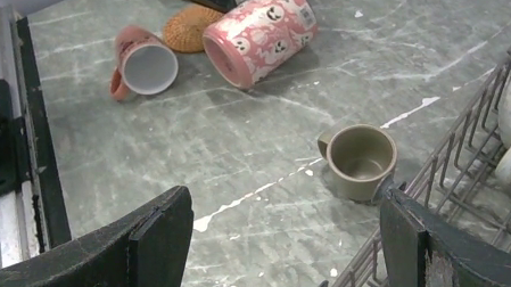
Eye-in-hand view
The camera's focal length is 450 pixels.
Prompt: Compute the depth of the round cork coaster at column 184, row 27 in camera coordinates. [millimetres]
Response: Its depth is about 637 millimetres.

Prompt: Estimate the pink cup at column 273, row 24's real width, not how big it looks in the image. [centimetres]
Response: Looks like 8 centimetres.

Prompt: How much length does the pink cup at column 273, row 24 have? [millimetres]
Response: Estimated 137 millimetres.

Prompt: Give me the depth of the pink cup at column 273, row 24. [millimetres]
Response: Looks like 521 millimetres.

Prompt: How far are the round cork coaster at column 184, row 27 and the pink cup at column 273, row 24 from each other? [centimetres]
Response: Somewhere around 18 centimetres.

